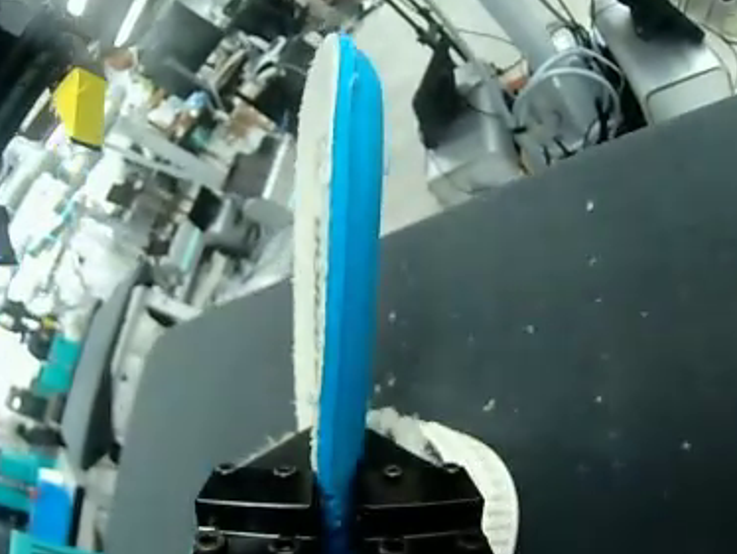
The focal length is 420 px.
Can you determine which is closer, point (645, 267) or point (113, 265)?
point (645, 267)

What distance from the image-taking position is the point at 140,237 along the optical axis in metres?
3.642

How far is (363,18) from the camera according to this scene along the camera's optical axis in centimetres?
337.5

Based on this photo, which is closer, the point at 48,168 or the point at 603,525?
the point at 603,525

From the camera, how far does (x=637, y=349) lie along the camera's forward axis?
132 mm

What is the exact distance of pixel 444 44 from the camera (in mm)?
999

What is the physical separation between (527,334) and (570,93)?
0.890 meters

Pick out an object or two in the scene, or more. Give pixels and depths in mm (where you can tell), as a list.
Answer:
- insole [337, 290]: 80 mm
- shoe [466, 468]

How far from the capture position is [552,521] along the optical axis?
0.125 meters

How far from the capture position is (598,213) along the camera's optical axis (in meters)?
0.169

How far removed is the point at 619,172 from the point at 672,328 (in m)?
0.080

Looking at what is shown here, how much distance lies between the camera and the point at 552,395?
15.1 cm

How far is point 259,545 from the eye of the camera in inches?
2.47

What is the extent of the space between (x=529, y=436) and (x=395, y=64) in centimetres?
255.4

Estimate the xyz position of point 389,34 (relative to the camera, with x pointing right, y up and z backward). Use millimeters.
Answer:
(172, 1760, -2662)

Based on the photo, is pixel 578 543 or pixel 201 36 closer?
pixel 578 543

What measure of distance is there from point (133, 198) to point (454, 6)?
306.7cm

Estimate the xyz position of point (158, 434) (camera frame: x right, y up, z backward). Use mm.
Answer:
(-259, -197, -446)
